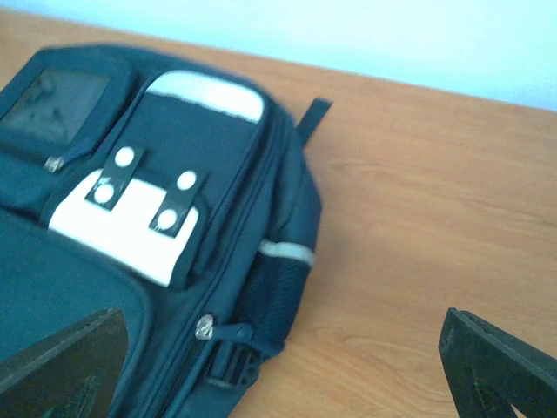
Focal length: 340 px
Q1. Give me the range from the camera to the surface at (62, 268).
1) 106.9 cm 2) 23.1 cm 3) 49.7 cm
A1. 2

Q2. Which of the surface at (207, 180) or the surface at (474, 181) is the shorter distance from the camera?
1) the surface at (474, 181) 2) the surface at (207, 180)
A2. 2

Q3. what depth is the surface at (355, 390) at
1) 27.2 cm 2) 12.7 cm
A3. 1

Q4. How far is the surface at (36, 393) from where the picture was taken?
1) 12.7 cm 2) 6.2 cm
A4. 2

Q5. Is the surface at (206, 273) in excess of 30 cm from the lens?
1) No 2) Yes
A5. 1

